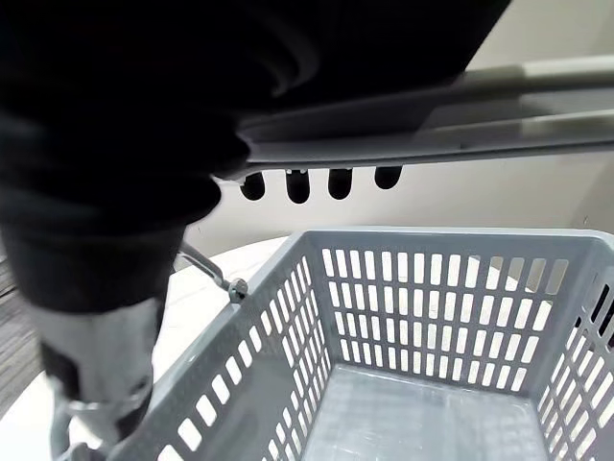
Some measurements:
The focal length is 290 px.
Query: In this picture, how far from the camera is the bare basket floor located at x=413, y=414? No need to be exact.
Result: 286 millimeters.
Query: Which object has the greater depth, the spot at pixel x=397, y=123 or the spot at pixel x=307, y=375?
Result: The spot at pixel x=307, y=375.
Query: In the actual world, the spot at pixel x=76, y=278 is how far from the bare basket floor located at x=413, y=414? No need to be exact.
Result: 320 millimeters.
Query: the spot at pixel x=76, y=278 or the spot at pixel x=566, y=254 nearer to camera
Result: The spot at pixel x=76, y=278.
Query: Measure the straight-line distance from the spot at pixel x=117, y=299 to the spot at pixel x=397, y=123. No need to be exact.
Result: 81 millimeters.
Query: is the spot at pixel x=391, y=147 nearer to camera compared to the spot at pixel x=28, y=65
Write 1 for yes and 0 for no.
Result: 0
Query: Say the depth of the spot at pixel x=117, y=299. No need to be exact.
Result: 69 millimeters.
